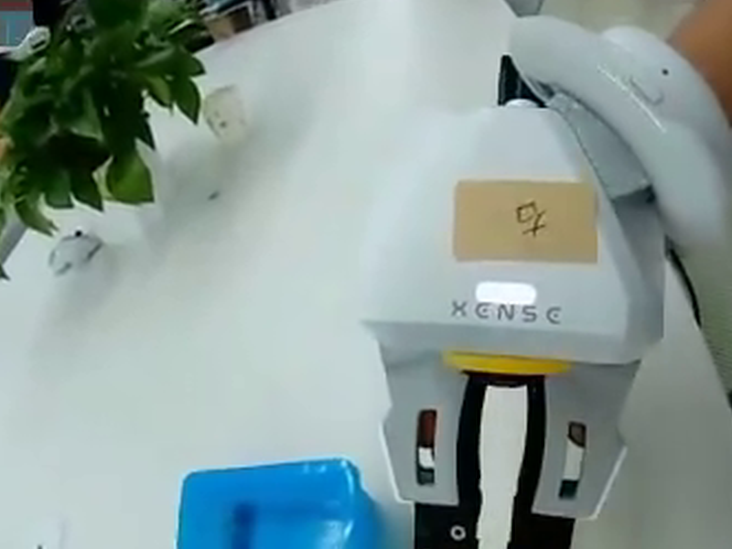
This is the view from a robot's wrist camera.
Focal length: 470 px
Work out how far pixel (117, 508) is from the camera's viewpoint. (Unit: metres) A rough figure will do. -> 0.33 metres
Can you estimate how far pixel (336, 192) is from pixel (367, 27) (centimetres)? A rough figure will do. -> 72 centimetres
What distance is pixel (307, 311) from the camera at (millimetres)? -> 400 millimetres
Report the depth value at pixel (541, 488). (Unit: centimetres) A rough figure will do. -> 13 centimetres
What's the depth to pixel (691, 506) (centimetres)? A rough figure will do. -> 20 centimetres
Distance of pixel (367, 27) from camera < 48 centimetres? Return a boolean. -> False
